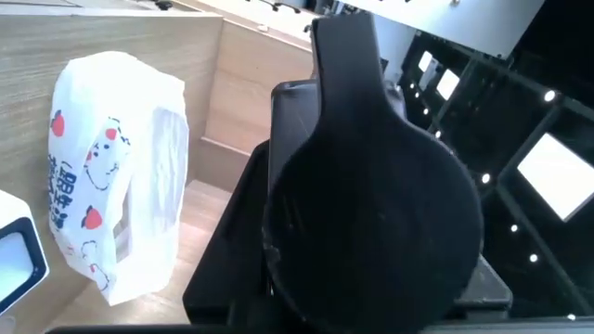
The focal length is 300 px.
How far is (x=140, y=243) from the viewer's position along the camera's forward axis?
0.52m

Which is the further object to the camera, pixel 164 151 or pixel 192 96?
pixel 192 96

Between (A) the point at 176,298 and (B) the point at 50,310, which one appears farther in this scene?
(A) the point at 176,298

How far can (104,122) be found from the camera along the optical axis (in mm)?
340

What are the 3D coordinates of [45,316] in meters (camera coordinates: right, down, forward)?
(-0.401, 0.242, 0.481)

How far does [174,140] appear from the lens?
512 millimetres

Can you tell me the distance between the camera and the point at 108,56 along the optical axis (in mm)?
368

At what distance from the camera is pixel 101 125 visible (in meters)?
0.34

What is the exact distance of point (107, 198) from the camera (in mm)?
351

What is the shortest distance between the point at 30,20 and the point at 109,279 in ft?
1.01

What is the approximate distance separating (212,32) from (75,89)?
1.417 ft

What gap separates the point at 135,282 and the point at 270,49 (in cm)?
57.0

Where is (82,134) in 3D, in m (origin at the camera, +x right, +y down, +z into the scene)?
(-0.240, -0.034, 0.337)

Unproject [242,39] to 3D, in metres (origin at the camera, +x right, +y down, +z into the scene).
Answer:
(-0.131, -0.308, 0.740)

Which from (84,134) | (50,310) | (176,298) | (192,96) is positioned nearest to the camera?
(84,134)

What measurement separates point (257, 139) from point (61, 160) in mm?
525

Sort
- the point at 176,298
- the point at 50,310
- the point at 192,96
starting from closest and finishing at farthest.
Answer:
the point at 50,310
the point at 176,298
the point at 192,96

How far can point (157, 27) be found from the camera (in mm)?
489

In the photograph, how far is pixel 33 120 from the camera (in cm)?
33.6

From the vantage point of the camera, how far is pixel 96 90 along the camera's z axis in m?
0.33

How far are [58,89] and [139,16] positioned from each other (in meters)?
0.17

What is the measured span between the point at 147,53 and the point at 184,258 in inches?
16.86

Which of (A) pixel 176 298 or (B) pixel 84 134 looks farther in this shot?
(A) pixel 176 298
